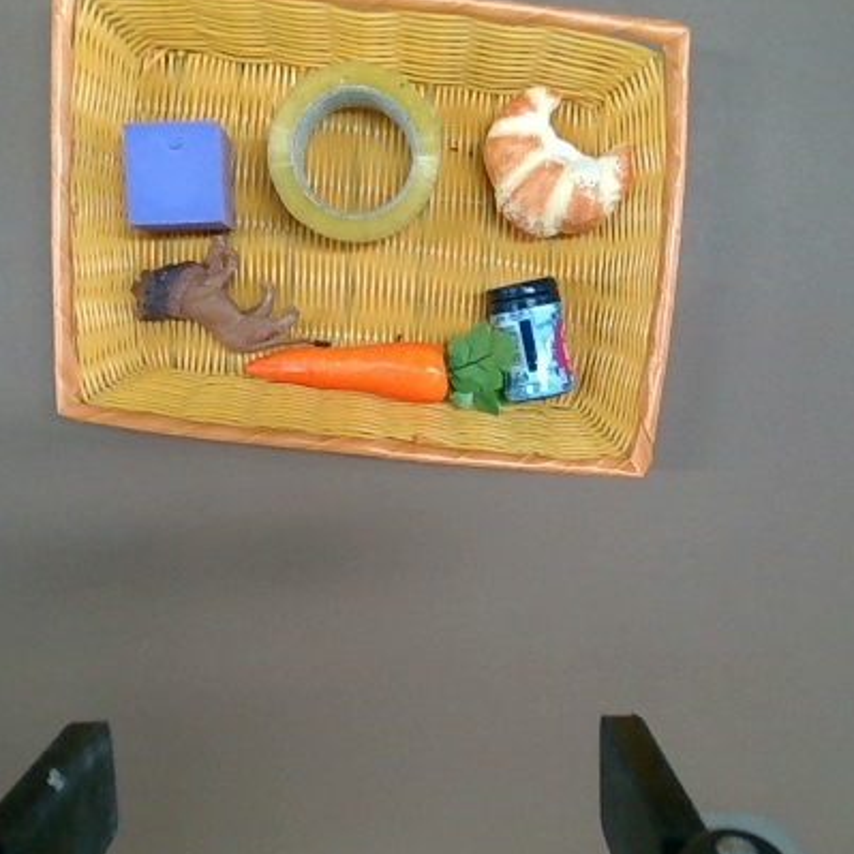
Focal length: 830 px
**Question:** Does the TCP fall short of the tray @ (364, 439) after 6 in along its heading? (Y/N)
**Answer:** Y

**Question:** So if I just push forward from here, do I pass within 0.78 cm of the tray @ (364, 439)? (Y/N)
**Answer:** N

